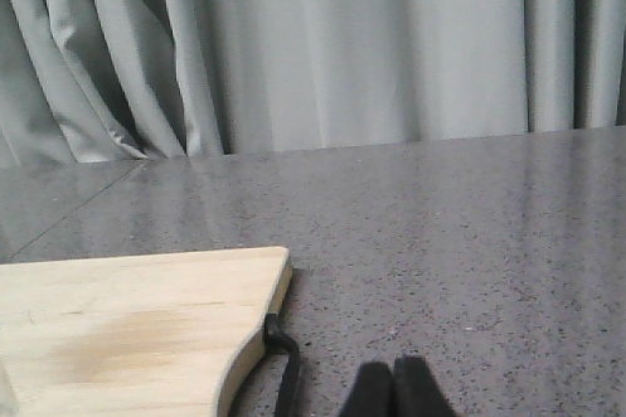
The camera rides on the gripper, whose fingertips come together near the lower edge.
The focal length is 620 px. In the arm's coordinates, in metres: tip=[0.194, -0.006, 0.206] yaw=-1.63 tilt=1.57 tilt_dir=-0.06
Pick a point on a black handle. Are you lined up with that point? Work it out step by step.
Black handle: at (286, 387)
Spot straight below the gripper: below the image
Error right in the image ~ -0.055 m
Error up in the image ~ 0.128 m
Image right, in the arm's axes = (cos(yaw), sin(yaw)) = (cos(-1.63), sin(-1.63)) = (-0.059, -0.998)
Image up, in the arm's axes = (-sin(yaw), cos(yaw)) = (0.998, -0.059)
Move = error right * image right + error up * image up = -0.055 * (-0.059, -0.998) + 0.128 * (0.998, -0.059) = (0.131, 0.047) m
Goal = tip + move = (0.194, -0.006) + (0.131, 0.047) = (0.325, 0.041) m
Distance to move = sqrt(0.131**2 + 0.047**2) = 0.139 m
Lined up (within 0.02 m)? 0.139 >= 0.02, so no
